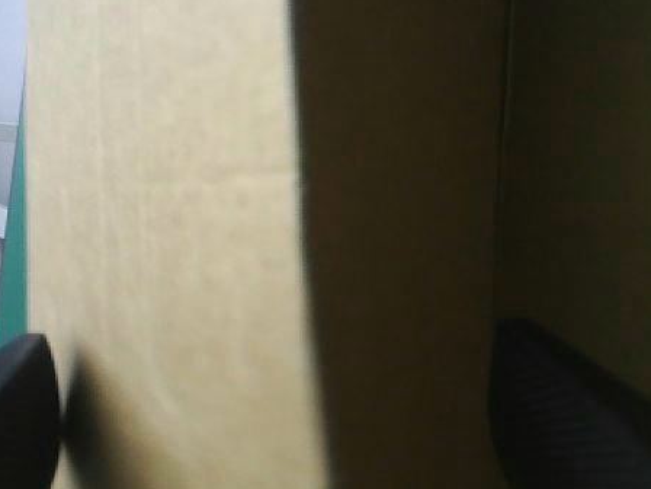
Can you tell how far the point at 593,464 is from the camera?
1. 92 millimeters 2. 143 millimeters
1
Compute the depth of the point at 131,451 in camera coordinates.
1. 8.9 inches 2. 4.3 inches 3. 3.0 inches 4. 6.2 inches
2
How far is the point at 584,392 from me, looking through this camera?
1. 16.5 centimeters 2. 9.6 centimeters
2
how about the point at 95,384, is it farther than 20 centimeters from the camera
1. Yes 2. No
2
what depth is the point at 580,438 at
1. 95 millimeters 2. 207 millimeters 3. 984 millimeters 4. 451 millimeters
1
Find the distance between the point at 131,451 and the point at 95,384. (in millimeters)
16 millimeters
